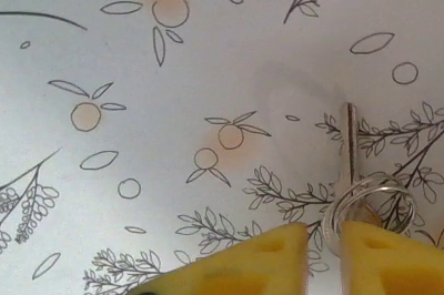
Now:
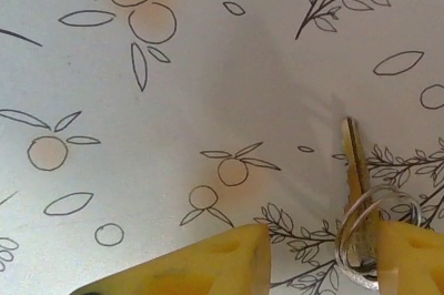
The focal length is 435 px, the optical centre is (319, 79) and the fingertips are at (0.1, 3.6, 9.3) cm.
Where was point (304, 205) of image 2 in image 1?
[291, 169]
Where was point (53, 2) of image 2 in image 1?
out of view
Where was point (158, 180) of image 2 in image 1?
[170, 142]
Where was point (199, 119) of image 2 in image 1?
[204, 90]
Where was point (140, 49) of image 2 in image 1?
[160, 32]
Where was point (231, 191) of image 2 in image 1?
[229, 154]
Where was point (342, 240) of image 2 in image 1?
[336, 210]
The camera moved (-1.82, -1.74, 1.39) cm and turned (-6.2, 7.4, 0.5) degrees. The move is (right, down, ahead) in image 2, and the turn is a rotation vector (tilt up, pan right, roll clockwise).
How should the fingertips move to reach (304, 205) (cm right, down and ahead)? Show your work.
In image 1: (291, 169)
Lens distortion: small
Without the rotation = (291, 169) rotated by (6.2, -7.4, -0.5) degrees = (235, 122)
Parallax in y = 122 - 205 = -83 px
Pixels from centre = 122 - 79 = 43 px
Depth = (focal length × move down - pixels from centre × move ahead) / parallax = (435 × (-1.74) - 43 × 1.39) / (-83) = (-756.9 - 59.77) / (-83) = -816.67 / (-83) = 9.8 cm
Right of the camera = (x - centre x) × depth / focal length = (304 - 319) × 9.8 / 435 = -0.3 cm
Down from the camera = (y - centre y) × depth / focal length = (205 - 79) × 9.8 / 435 = 2.8 cm
Offset = (right, down, depth) - fingertips = (-0.3, 2.8, 9.8) - (0.1, 3.6, 9.3) = (-0.4, -0.8, 0.5) cm
If I closed now, would that point be between the fingertips? maybe
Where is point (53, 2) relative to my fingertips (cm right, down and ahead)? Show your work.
In image 1: out of view, so can't triangulate
Depth by eye ≈ 8.9 cm
Right of the camera = (x - centre x) × depth / focal length = (53 - 319) × 8.9 / 435 = -5.4 cm
Down from the camera = (y - centre y) × depth / focal length = (2 - 79) × 8.9 / 435 = -1.6 cm
Offset = (right, down, depth) - fingertips = (-5.4, -1.6, 8.9) - (0.1, 3.6, 9.3) = (-5.5, -5.2, -0.4) cm
If I closed now, would that point be between the fingertips? no
